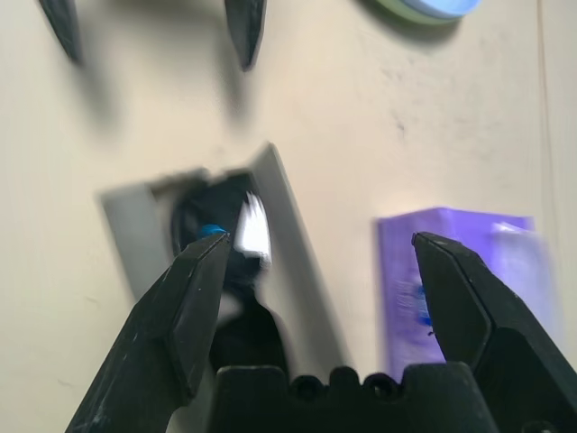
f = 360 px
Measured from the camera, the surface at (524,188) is 0.379 metres away.
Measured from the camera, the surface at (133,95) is 0.202 metres away.
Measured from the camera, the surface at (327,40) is 0.282 metres away.
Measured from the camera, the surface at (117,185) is 0.190 metres away.
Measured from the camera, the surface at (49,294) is 0.167 metres away.
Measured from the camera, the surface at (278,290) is 0.220 metres away.
